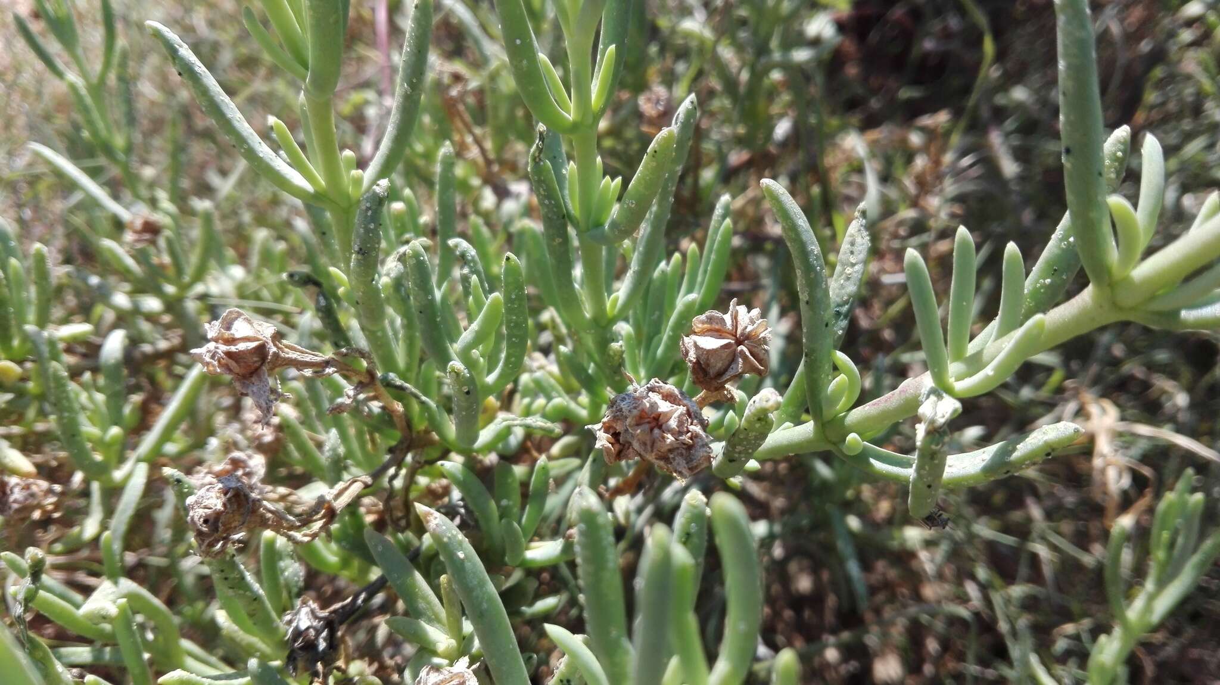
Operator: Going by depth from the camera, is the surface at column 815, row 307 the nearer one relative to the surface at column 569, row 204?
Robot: Yes.
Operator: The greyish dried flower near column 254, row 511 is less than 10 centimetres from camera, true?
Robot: No.
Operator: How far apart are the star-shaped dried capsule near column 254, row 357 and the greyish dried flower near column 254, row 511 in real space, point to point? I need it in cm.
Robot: Roughly 2.2 centimetres.
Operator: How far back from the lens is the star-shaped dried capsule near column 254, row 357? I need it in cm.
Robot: Roughly 12.9 centimetres.
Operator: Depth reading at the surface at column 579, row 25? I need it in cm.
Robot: Roughly 12.5 centimetres.
